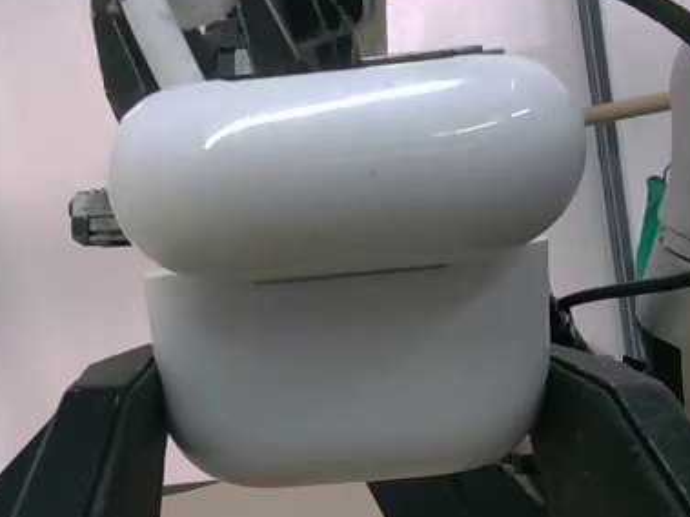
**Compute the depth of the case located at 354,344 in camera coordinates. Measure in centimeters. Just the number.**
8.6

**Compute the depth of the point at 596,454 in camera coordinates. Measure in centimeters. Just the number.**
7.9

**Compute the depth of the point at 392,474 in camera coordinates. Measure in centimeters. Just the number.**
8.9

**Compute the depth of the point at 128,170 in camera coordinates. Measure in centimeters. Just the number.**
7.2

